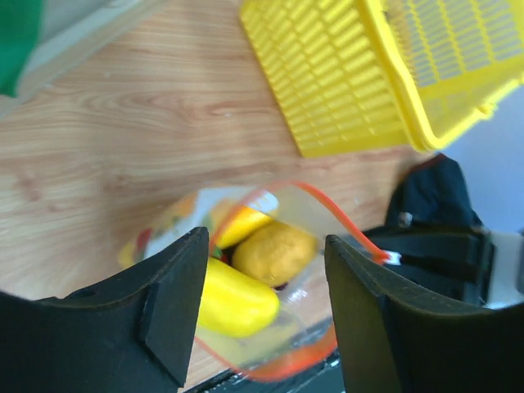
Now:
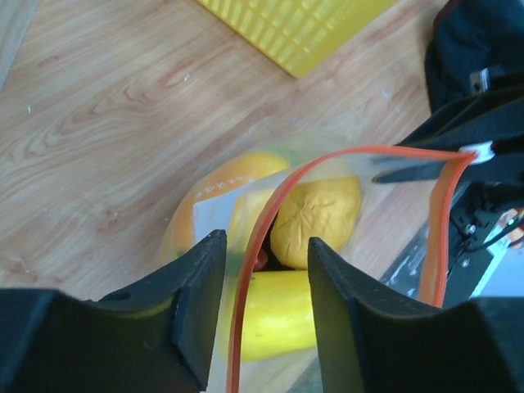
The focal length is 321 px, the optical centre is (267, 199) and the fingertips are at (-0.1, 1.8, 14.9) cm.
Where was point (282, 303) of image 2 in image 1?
[239, 296]
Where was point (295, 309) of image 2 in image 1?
[249, 304]
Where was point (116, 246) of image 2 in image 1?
[112, 207]
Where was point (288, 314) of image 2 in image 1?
[243, 306]
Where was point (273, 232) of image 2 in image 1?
[242, 244]
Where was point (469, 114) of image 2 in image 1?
[394, 233]
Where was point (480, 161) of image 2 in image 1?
[392, 263]
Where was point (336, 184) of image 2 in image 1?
[300, 236]
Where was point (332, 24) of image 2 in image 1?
[346, 136]
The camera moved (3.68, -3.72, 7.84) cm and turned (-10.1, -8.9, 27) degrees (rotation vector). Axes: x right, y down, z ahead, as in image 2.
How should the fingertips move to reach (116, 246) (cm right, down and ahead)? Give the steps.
Same point in image 1: (112, 207)
Lens distortion: small
Without the rotation = (112, 207) rotated by (10.1, 8.9, -27) degrees = (175, 208)
Disparity in x = 175 - 116 = 59 px
Pixels from centre = 175 - 267 = -92 px
Depth = (focal length * move right - pixels from centre * move ahead) / disparity = (321 * 3.68 - (-92) * 7.84) / 59 = (1181.28 - (-721.28)) / 59 = 1902.56 / 59 = 32.2 cm
Right of the camera = (x - centre x) * depth / focal length = (116 - 267) * 32.2 / 321 = -15.1 cm
Down from the camera = (y - centre y) * depth / focal length = (246 - 199) * 32.2 / 321 = 4.7 cm
From the fingertips = (right, down, depth) - fingertips = (-15.1, 4.7, 32.2) - (-0.1, 1.8, 14.9) = (-15.0, 2.9, 17.3) cm
Between the fingers? no
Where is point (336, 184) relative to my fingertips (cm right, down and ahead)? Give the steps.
Same point in image 1: (300, 236)
Lens distortion: small
Without the rotation = (300, 236) rotated by (10.1, 8.9, -27) degrees = (350, 150)
Disparity in y = 150 - 184 = -34 px
Pixels from centre = 150 - 199 = -49 px
Depth = (focal length * move down - pixels from centre * move ahead) / disparity = (321 * (-3.72) - (-49) * 7.84) / (-34) = (-1194.12 - (-384.16)) / (-34) = -809.96 / (-34) = 23.8 cm
Right of the camera = (x - centre x) * depth / focal length = (336 - 267) * 23.8 / 321 = 5.1 cm
Down from the camera = (y - centre y) * depth / focal length = (184 - 199) * 23.8 / 321 = -1.1 cm
From the fingertips = (right, down, depth) - fingertips = (5.1, -1.1, 23.8) - (-0.1, 1.8, 14.9) = (5.2, -2.9, 8.9) cm
Between the fingers? no
